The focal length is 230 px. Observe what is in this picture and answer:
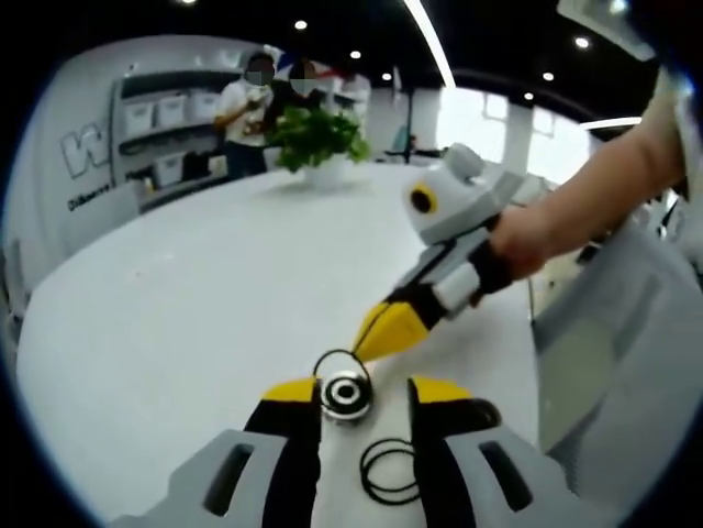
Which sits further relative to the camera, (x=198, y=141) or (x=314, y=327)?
(x=198, y=141)

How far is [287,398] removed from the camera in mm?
85

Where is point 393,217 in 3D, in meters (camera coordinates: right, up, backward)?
(0.079, 0.125, -0.528)

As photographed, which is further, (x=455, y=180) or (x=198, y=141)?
(x=198, y=141)

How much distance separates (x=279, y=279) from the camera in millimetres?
298

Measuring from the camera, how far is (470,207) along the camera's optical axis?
0.519 ft

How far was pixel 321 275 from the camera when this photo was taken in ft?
1.023

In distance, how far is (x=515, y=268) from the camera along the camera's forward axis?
0.173 metres

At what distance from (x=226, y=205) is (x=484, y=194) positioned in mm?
707

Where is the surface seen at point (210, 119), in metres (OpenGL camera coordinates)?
(-1.289, 1.308, -1.388)

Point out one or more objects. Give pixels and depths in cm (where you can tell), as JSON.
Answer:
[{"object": "thin black rubber ring", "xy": [335, 364]}, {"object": "metal wheel", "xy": [346, 399], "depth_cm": 14.4}]

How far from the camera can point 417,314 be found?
14.2cm

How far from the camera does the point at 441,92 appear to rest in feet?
11.523

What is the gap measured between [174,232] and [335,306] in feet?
1.632

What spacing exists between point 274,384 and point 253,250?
10.30 inches

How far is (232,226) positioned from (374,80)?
5077mm

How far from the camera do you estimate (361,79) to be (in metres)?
3.180

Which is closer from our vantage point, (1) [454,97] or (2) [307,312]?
(2) [307,312]
